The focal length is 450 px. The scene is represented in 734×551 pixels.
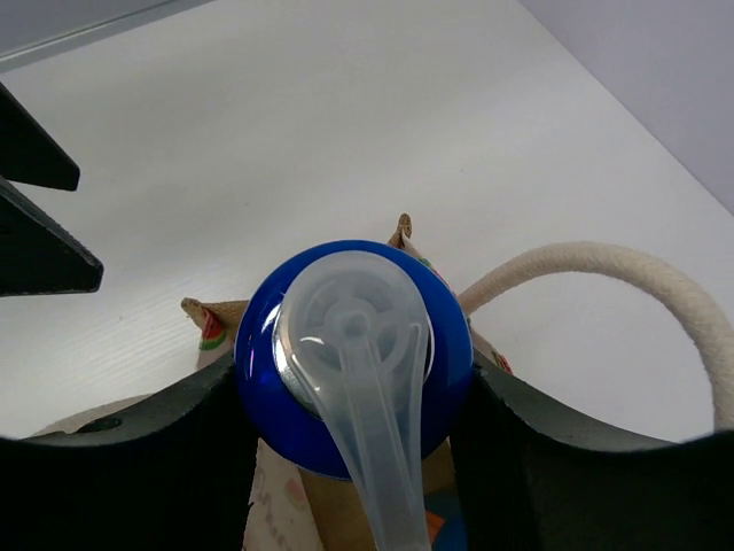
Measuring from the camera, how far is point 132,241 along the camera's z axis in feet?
1.286

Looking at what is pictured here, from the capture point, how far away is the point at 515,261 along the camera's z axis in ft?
0.543

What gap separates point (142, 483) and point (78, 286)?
0.124 meters

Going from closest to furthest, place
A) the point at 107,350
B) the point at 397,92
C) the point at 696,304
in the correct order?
the point at 696,304 → the point at 107,350 → the point at 397,92

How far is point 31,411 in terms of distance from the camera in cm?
33.6

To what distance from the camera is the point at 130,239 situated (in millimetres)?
393

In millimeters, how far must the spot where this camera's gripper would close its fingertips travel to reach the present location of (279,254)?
258

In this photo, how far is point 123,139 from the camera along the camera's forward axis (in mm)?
434

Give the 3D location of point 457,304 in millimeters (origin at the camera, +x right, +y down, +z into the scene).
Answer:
(21, 6, 103)

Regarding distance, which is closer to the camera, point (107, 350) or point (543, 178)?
point (107, 350)

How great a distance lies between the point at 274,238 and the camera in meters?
0.399

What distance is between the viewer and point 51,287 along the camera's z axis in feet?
0.503

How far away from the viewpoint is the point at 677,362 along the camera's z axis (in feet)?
1.220

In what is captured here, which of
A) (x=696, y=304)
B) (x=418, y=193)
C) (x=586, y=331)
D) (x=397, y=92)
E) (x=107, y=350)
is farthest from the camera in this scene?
(x=397, y=92)

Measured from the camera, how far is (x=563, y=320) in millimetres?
381

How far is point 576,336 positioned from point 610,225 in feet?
0.394

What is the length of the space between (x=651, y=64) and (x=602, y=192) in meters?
0.133

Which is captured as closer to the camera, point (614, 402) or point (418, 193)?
point (614, 402)

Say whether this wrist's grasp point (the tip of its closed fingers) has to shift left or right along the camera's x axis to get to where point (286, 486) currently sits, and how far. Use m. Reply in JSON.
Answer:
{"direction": "left", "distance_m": 0.049}

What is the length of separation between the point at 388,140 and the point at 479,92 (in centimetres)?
12.0

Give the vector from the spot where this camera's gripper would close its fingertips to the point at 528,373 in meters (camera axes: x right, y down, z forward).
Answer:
(0.134, 0.056, 0.213)

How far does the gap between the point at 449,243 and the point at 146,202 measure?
0.278 m

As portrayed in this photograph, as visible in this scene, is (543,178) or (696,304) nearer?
(696,304)

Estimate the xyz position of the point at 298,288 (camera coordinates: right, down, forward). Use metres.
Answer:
(-0.015, 0.002, 0.096)

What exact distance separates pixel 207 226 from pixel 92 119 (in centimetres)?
17.7

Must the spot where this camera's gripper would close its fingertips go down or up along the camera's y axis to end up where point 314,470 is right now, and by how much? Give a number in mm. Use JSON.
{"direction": "down", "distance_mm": 22}

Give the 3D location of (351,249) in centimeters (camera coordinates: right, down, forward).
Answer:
(-0.4, -0.7, 10.6)
